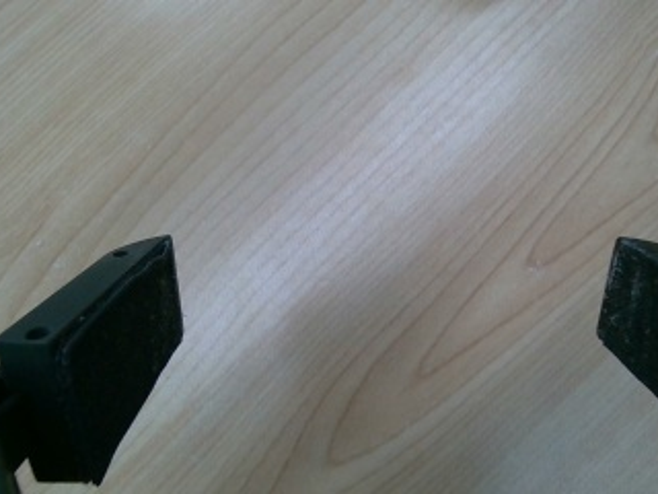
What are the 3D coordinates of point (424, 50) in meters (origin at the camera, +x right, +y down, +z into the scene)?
(0.034, -0.070, 0.158)

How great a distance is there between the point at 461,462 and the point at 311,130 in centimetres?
11.9

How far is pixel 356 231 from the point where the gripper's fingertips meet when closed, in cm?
4.0

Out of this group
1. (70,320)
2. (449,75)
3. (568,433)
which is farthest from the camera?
(449,75)

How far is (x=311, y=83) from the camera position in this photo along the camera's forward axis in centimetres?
16.2

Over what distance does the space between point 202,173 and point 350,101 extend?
5.9 centimetres

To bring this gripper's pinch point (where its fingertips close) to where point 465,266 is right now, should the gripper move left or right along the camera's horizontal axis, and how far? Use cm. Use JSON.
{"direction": "right", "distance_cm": 3.1}

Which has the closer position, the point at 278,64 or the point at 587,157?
the point at 587,157

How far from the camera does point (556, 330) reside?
137 millimetres

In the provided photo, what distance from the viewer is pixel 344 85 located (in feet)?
0.53

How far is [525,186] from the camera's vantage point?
14.5cm

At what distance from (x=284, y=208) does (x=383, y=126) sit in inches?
1.76

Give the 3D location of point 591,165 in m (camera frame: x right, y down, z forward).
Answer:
(0.086, -0.027, 0.143)

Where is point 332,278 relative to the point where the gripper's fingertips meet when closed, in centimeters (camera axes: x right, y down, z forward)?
(-1.2, 0.3, 3.6)

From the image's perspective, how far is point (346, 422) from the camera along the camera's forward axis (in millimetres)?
141

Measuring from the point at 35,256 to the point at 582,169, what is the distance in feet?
0.64

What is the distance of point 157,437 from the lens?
5.83 inches

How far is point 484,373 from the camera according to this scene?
0.452ft

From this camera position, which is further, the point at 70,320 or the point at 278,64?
the point at 278,64

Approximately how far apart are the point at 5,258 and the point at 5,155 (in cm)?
4.1

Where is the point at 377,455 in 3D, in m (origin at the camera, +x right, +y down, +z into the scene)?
(0.015, 0.065, 0.138)

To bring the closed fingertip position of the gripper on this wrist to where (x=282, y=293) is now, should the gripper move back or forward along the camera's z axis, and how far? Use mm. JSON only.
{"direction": "forward", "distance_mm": 37}

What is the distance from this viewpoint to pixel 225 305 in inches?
6.01

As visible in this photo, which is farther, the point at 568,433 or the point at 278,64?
the point at 278,64

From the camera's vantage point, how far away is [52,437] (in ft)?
0.21

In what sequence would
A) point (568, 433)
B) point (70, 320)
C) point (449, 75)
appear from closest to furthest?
point (70, 320) < point (568, 433) < point (449, 75)

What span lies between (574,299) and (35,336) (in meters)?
0.14
